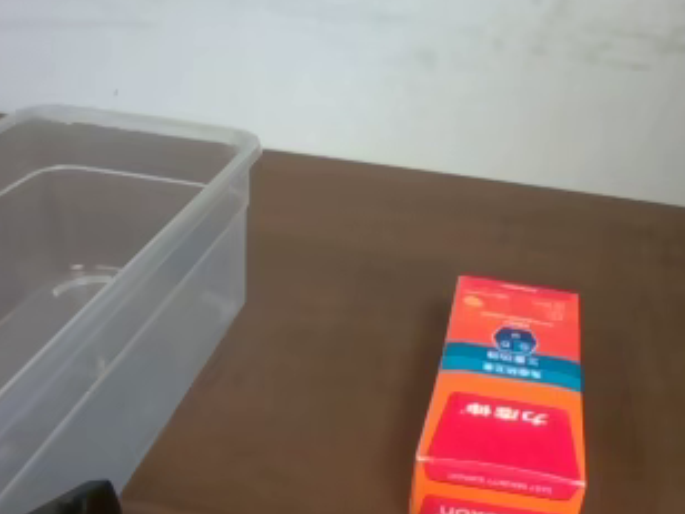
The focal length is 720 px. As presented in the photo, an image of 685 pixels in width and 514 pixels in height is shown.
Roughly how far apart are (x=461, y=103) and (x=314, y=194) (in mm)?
145

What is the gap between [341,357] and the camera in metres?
0.40

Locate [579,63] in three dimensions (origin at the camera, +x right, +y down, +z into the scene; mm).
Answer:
(190, -156, 556)

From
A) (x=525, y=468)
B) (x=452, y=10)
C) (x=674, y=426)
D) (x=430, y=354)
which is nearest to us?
(x=525, y=468)

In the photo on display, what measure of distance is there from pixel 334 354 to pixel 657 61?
0.35 meters

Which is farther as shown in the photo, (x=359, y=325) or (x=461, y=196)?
(x=461, y=196)

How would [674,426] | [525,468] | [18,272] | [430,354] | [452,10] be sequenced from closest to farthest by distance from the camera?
[525,468] → [674,426] → [430,354] → [18,272] → [452,10]

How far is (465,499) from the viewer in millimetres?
288

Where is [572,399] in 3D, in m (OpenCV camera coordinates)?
(0.103, 0.064, 0.311)

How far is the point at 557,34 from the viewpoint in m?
0.55

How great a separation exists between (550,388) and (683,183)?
13.84 inches

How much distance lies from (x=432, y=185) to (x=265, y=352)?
0.25m

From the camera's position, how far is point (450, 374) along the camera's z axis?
32.4 cm

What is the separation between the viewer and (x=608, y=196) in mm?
596

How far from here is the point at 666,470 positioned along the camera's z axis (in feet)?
1.06

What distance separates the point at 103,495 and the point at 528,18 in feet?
1.76

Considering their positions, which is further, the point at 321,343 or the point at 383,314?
the point at 383,314

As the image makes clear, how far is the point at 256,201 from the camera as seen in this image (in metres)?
0.56

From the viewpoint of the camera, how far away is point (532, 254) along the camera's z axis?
50.5cm

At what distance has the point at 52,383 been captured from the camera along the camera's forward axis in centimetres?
23.5

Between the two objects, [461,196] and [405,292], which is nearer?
[405,292]

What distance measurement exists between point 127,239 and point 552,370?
0.26 meters

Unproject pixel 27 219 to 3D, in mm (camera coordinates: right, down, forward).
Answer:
(-168, -21, 428)
